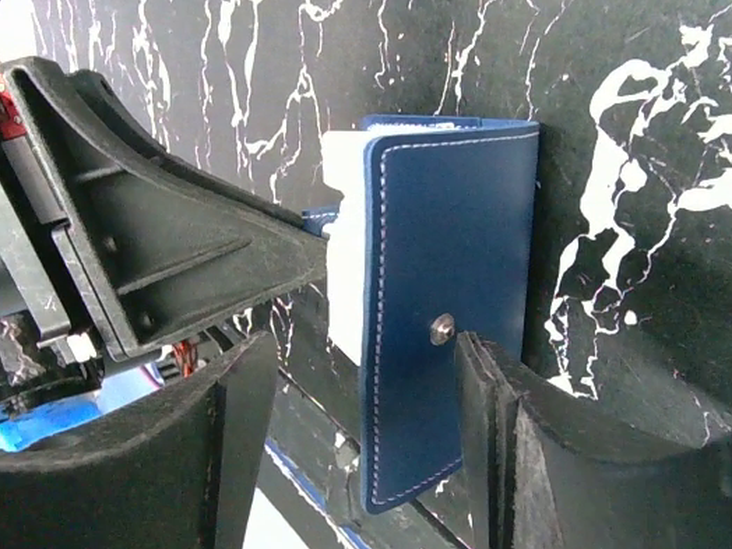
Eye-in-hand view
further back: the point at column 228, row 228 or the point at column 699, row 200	point at column 228, row 228
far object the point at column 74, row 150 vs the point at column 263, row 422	point at column 74, row 150
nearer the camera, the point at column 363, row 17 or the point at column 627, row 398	point at column 627, row 398
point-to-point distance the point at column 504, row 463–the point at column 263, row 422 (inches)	2.6
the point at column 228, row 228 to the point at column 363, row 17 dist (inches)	3.9
